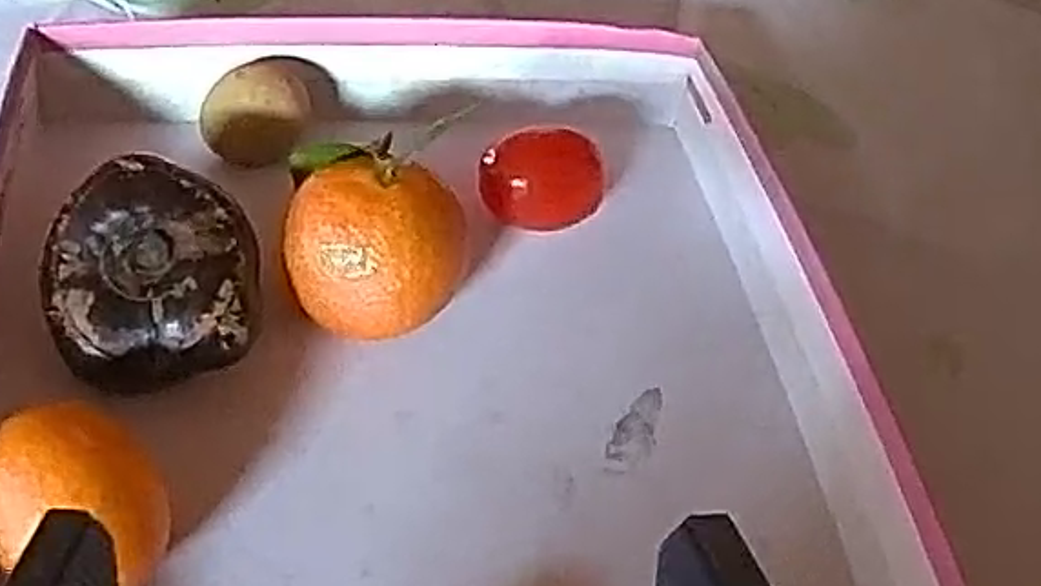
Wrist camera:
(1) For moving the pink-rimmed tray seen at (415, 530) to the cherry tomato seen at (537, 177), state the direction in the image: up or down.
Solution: Up.
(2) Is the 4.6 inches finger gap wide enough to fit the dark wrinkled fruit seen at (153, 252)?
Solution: Yes.
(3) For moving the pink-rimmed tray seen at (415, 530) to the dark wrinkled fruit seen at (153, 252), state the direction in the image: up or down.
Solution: Up.
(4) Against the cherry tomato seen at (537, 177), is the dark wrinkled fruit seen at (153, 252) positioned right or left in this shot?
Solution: Left.
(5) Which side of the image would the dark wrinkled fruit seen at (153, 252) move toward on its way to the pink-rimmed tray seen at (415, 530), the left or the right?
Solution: Right.
